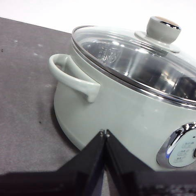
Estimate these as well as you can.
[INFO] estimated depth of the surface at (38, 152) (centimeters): 25
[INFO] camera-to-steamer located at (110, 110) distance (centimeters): 20
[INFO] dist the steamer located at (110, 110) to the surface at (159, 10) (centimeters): 78
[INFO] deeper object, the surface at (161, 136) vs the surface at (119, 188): surface at (161, 136)
